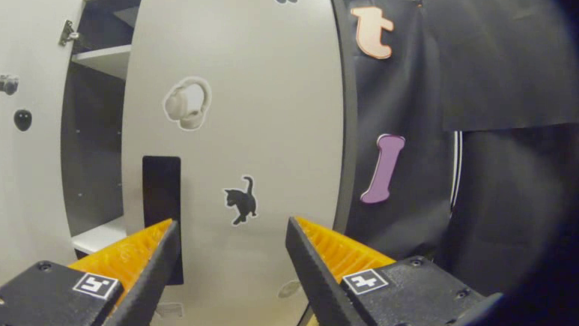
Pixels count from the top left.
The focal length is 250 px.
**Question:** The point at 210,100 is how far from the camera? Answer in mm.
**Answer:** 262 millimetres

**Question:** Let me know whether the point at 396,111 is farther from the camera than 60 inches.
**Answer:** No

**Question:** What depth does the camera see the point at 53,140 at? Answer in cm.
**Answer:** 28.5 centimetres

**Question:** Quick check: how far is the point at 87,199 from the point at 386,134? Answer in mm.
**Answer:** 981 millimetres

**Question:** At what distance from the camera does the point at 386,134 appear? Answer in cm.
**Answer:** 86.5 centimetres

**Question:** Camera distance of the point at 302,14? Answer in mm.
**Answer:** 276 millimetres

